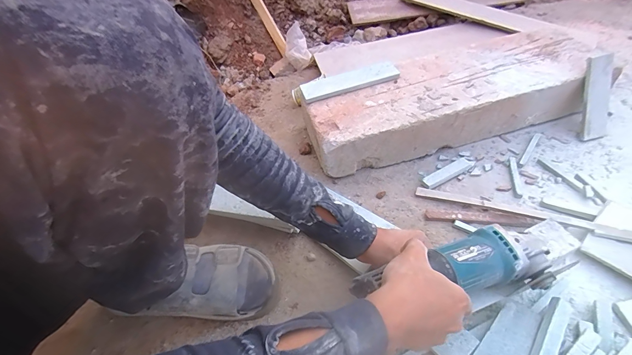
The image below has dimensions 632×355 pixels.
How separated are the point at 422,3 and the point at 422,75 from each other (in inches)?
19.46

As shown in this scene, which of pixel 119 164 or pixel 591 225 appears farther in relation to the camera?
pixel 591 225

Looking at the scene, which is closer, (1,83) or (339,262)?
(1,83)

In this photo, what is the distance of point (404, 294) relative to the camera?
26.3cm

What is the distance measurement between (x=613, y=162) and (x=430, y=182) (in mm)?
341

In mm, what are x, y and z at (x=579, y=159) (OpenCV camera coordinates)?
(495, -34, 584)

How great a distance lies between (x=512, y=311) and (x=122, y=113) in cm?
47.1

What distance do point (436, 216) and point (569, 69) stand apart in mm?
399

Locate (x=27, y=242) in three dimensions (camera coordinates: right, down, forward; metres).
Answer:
(-0.154, 0.035, 0.166)

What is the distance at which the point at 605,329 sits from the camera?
389 millimetres

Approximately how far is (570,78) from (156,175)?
0.717 meters

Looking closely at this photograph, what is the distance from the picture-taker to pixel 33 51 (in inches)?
4.53

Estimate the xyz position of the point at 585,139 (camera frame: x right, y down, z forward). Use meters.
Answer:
(0.524, -0.074, 0.603)

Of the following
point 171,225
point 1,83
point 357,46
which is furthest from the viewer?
point 357,46

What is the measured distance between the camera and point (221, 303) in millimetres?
423

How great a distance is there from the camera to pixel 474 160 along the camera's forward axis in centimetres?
60.1

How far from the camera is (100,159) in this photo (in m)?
0.152

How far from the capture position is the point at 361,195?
579 millimetres

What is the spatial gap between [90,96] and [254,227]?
1.441 feet

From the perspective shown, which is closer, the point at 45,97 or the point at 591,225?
the point at 45,97

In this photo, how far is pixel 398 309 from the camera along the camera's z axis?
254 millimetres

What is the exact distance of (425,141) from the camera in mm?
592

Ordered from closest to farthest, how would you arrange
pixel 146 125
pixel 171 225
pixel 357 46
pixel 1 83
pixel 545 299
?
pixel 1 83 < pixel 146 125 < pixel 171 225 < pixel 545 299 < pixel 357 46
